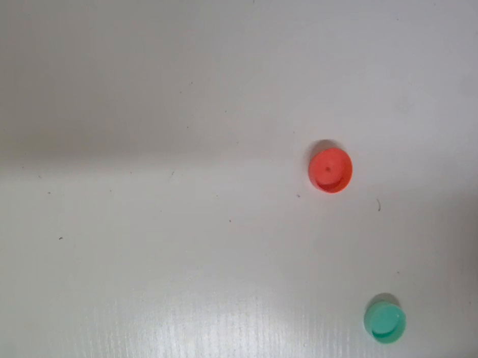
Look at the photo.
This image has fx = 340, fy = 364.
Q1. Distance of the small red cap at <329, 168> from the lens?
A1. 217mm.

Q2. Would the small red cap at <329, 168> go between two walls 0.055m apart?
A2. Yes.

